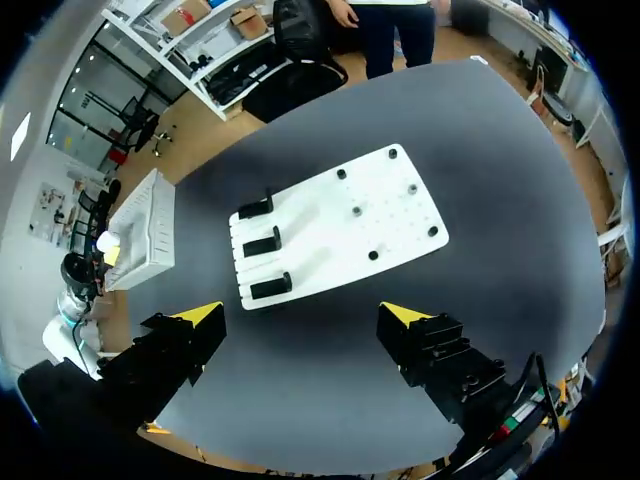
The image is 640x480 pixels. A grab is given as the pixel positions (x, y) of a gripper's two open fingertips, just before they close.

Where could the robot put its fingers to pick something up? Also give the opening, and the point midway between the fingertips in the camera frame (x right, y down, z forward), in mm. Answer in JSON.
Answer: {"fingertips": [[272, 273], [281, 303]], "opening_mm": 43, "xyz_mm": [-42, 73, 274]}

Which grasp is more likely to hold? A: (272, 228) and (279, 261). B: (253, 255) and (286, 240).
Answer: A

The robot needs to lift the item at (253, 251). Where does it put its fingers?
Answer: [[265, 234], [271, 260]]

